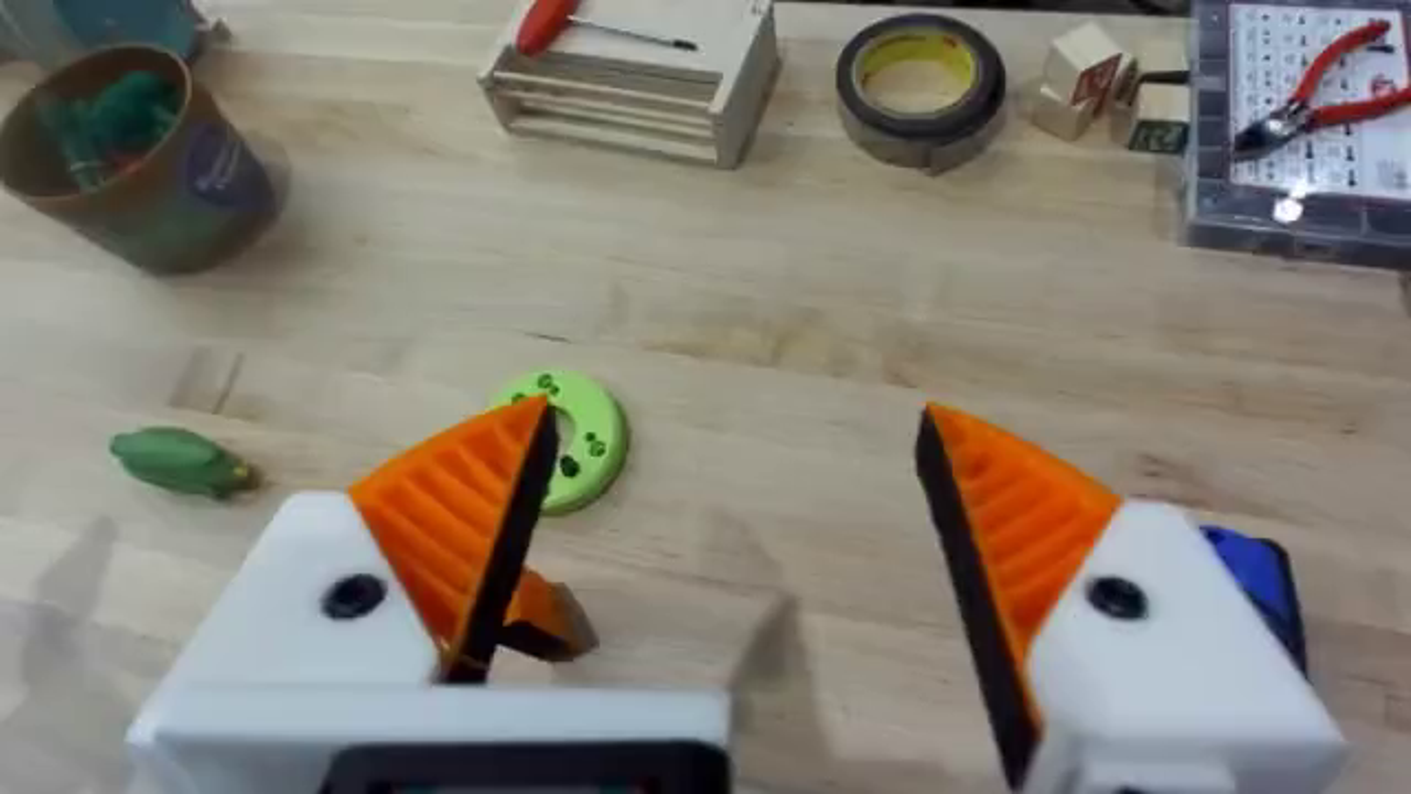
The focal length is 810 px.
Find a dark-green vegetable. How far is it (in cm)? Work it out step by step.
Pixel: (177, 457)
Endpoints: (114, 438), (256, 486)
Apparent size = √((256 − 114)² + (486 − 438)²) = 150 px
Real size ≈ 8.8 cm
Depth = focal length × real size / apparent size = 810 × 8.8 / 150 = 47.5 cm
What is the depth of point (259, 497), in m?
0.500
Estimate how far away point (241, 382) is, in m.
0.540
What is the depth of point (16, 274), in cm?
61.5
